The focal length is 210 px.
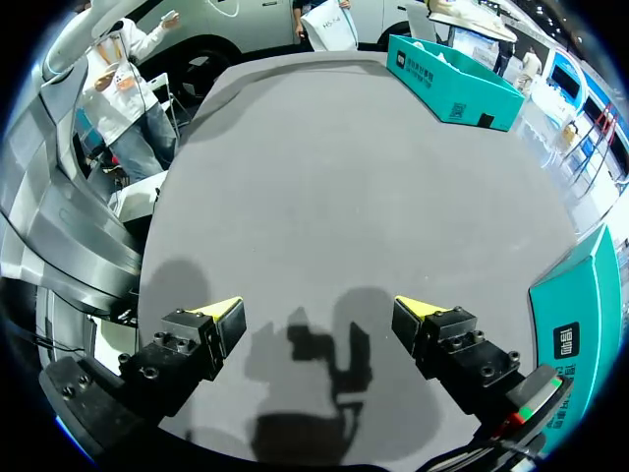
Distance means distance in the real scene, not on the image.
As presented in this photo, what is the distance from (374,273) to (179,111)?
108.53 inches

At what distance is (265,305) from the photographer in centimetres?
22.4

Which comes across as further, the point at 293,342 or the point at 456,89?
the point at 456,89

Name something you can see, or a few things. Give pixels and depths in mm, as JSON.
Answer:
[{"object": "tabletop", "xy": [325, 178], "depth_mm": 306}]

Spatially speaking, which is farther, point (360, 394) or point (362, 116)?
point (362, 116)

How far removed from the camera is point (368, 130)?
1.182ft

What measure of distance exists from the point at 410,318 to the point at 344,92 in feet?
1.72

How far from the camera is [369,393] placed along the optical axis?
0.17 m

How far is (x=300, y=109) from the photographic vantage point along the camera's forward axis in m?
0.41

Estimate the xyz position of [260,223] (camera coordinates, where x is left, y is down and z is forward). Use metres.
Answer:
(0.076, -0.005, 0.276)

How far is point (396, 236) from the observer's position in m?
0.26

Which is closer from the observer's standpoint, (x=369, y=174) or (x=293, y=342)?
(x=293, y=342)

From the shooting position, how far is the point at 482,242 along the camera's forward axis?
0.786ft

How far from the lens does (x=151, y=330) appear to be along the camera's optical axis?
0.666 ft

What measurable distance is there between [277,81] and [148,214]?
64.1 cm

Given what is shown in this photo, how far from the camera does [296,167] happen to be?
0.32 metres

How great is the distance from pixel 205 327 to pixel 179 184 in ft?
1.19

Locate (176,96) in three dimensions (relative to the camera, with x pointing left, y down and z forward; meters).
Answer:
(1.779, -1.653, 1.803)
